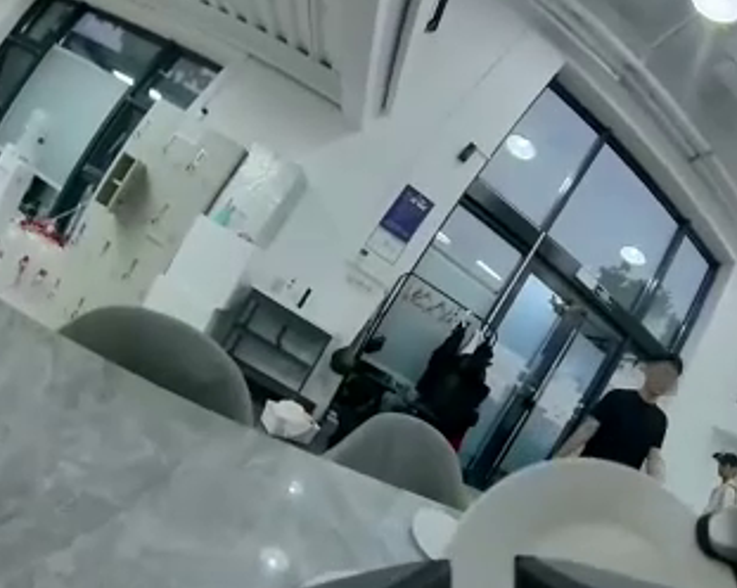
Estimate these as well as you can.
how far away is point (304, 100) from the camera in this shot
Answer in metres. Format: JSON
=> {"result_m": 3.29}
Guess how far point (404, 321) is from the lens. Answer in metres. Format: JSON
=> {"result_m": 3.31}
Quick one: depth of point (174, 304)? Answer in metres. Format: JSON
=> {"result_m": 2.60}
